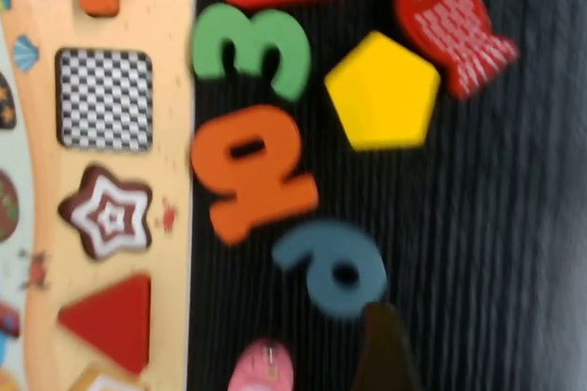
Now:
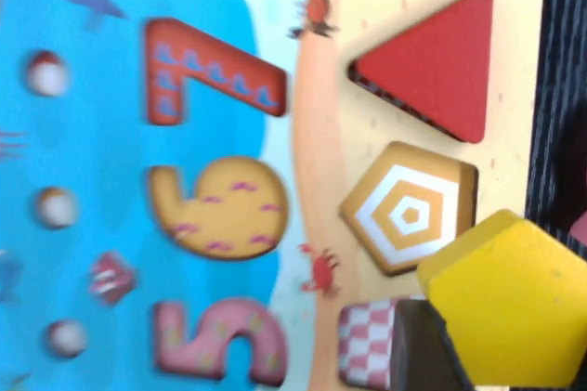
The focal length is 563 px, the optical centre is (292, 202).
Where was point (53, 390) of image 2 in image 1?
out of view
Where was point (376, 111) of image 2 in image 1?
[78, 344]
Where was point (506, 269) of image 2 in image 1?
out of view
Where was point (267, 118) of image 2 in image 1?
[3, 342]
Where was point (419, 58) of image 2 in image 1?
[101, 315]
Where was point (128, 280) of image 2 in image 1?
out of view
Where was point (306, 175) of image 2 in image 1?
[31, 382]
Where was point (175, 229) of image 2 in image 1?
out of view
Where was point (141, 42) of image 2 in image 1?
out of view
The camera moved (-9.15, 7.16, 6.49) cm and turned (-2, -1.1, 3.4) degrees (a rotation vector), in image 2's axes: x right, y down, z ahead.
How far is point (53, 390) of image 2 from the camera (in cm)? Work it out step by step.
Match in image 1: out of view, so can't triangulate
Estimated depth ≈ 16.5 cm
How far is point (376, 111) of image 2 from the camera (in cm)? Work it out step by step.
Match in image 1: (78, 344)
Lens distortion: small
Without the rotation = (78, 344) rotated by (2, 1.1, -3.4) degrees = (100, 334)
Parallax in x = 100 − 376 = -276 px
Pixels from centre = 100 − 292 = -192 px
Depth = (focal length × move right − pixels from centre × move ahead) / parallax = (563 × (-9.15) − (-192) × 6.49) / (-276) = (-5151.45 − (-1246.08)) / (-276) = -3905.37 / (-276) = 14.1 cm
